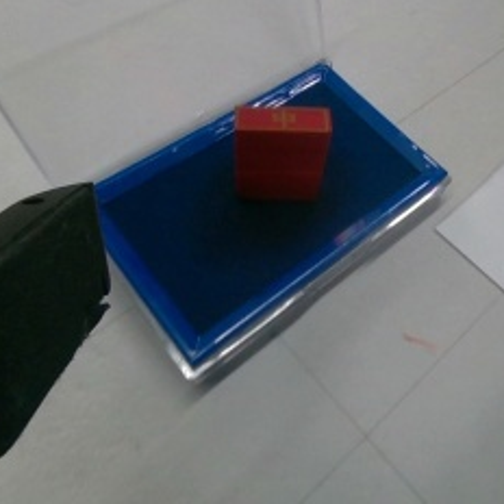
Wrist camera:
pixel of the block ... (281, 155)
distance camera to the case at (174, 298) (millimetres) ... 168
